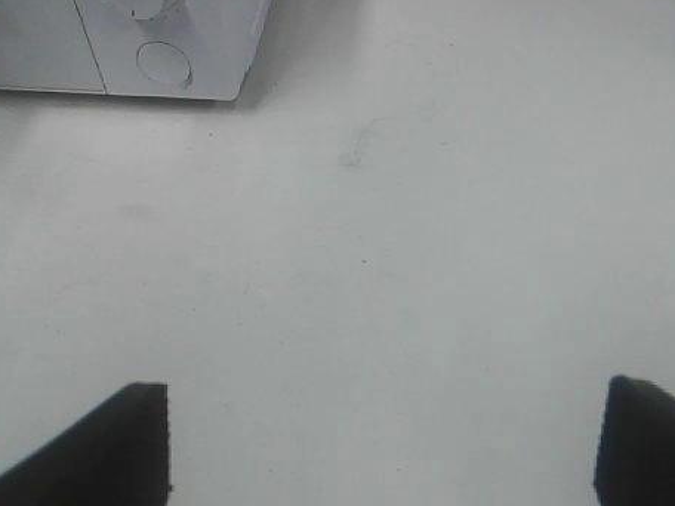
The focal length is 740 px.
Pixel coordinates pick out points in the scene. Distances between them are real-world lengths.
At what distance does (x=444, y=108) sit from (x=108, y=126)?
0.24 meters

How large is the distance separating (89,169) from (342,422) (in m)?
0.26

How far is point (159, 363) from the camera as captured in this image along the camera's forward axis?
0.41 m

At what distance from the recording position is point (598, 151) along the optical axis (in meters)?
0.50

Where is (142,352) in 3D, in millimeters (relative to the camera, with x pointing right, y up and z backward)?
(-106, -54, -414)

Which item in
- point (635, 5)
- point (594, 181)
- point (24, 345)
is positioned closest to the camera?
point (24, 345)

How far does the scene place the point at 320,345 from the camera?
1.346ft

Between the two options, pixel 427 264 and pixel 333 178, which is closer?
pixel 427 264

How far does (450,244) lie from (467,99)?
0.472 ft

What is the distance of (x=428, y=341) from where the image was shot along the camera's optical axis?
0.41m

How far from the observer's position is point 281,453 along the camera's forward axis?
371mm

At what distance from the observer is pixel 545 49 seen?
0.58m

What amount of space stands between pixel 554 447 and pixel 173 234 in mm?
257

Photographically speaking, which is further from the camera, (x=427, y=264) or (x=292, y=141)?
(x=292, y=141)

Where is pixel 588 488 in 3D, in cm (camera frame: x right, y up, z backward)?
(12.0, -11.3, -35.1)

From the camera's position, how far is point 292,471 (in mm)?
365

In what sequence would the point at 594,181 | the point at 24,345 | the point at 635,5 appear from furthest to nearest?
1. the point at 635,5
2. the point at 594,181
3. the point at 24,345

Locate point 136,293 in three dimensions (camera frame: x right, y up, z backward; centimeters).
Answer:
(-11.6, -2.4, -43.9)

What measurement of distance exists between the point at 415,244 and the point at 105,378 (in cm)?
19.1

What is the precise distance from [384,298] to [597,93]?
0.819ft

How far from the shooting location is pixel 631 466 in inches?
4.19

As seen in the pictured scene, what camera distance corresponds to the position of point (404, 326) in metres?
0.41
